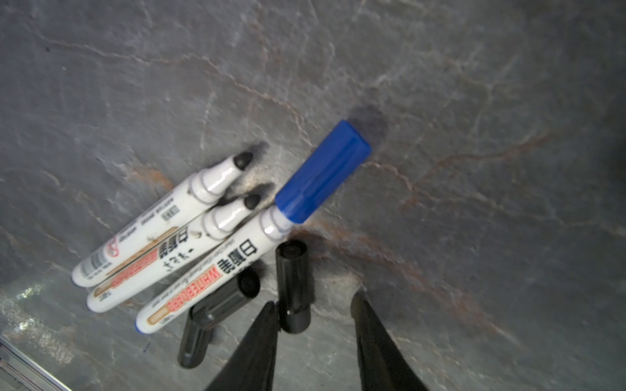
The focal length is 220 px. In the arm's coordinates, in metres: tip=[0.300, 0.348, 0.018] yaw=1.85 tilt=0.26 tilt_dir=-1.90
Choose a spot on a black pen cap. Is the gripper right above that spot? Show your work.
Black pen cap: at (292, 284)
Going straight down, the gripper lands at: (314, 313)
Error right in the image ~ -0.007 m
Error up in the image ~ 0.018 m
Image right, in the arm's axes = (cos(yaw), sin(yaw)) = (cos(1.85), sin(1.85)) = (-0.276, 0.961)
Image up, in the arm's axes = (-sin(yaw), cos(yaw)) = (-0.961, -0.276)
Move = error right * image right + error up * image up = -0.007 * (-0.276, 0.961) + 0.018 * (-0.961, -0.276) = (-0.015, -0.012) m
Target = tip + move = (0.300, 0.348) + (-0.015, -0.012) = (0.285, 0.336) m
Distance to move = sqrt((-0.015)**2 + (-0.012)**2) = 0.019 m
Lined up (within 0.02 m)? 0.019 < 0.02, so yes
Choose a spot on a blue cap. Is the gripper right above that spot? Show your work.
Blue cap: at (322, 173)
Going straight down, the gripper lands at: (314, 313)
Error right in the image ~ 0.004 m
Error up in the image ~ 0.060 m
Image right, in the arm's axes = (cos(yaw), sin(yaw)) = (cos(1.85), sin(1.85)) = (-0.276, 0.961)
Image up, in the arm's axes = (-sin(yaw), cos(yaw)) = (-0.961, -0.276)
Move = error right * image right + error up * image up = 0.004 * (-0.276, 0.961) + 0.060 * (-0.961, -0.276) = (-0.059, -0.013) m
Target = tip + move = (0.300, 0.348) + (-0.059, -0.013) = (0.241, 0.335) m
Distance to move = sqrt((-0.059)**2 + (-0.013)**2) = 0.060 m
Lined up (within 0.02 m)? 0.060 >= 0.02, so no
